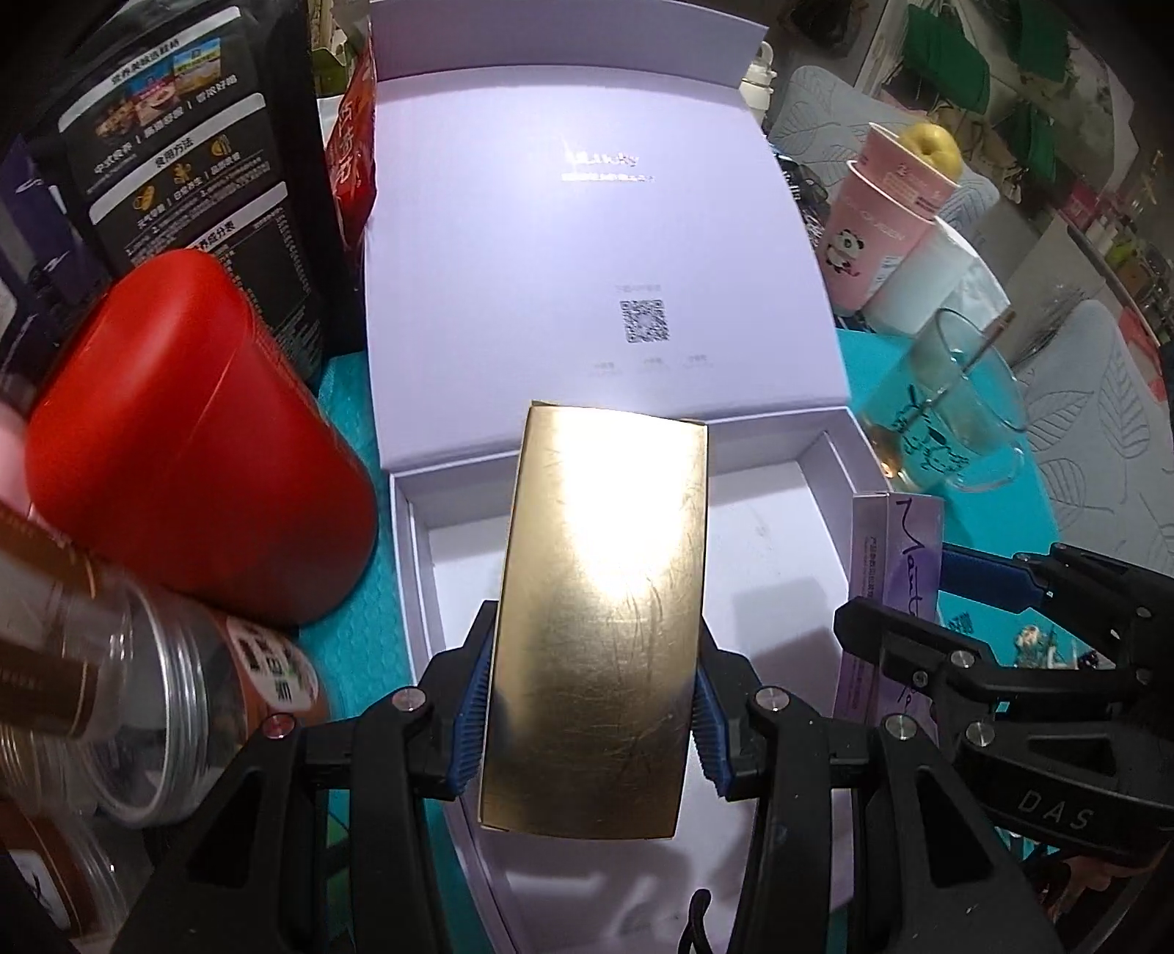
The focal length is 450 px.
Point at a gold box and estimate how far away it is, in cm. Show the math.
Location: (605, 555)
Endpoints: (498, 614), (697, 635)
Size in the image = sqrt((697 - 498)**2 + (635 - 614)**2) = 200 px
Physical size ~ 4.3 cm
Depth = focal length * physical size / size in the image = 450 * 4.3 / 200 = 9.7 cm
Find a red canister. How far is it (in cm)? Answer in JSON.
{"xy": [258, 494], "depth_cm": 11.5}
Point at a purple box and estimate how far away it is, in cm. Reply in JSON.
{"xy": [894, 568], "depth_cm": 11.6}
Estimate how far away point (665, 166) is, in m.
0.175
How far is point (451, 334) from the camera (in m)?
0.158
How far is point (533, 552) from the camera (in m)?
0.095
